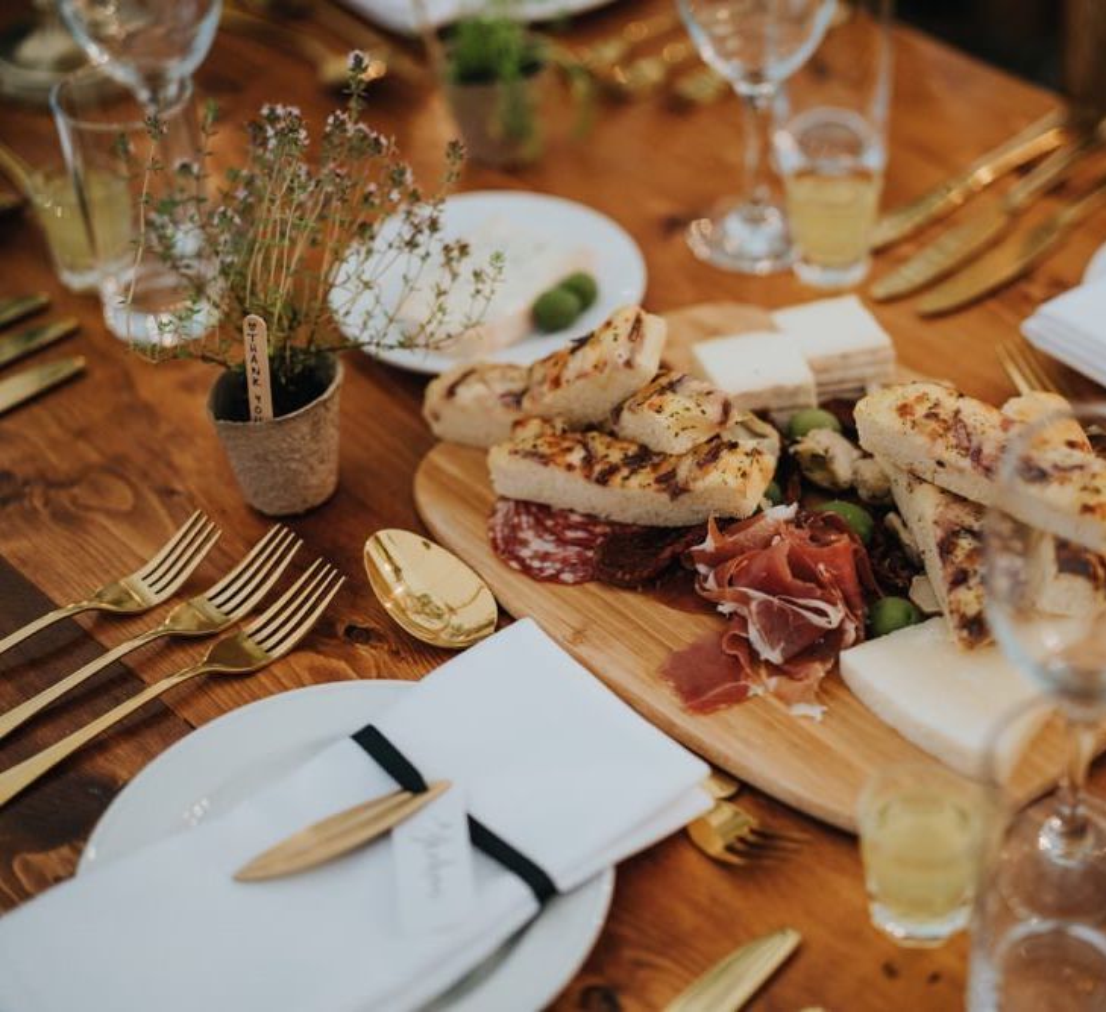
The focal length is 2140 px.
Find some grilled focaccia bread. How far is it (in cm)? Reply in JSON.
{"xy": [634, 474], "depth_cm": 103.7}
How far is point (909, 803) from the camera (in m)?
0.869
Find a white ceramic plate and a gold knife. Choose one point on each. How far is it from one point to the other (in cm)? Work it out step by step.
White ceramic plate: pixel (549, 226), depth ≈ 127.5 cm
Gold knife: pixel (982, 225), depth ≈ 125.6 cm
Gap in the image plane ≈ 25.4 cm
Depth gap = 127.5 − 125.6 = 1.9 cm
Distance = √(gap in the image plane² + depth gap²) = √(25.4² + 1.9²) = 25.5 cm
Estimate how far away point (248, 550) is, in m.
1.080
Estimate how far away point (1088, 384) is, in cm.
113.0
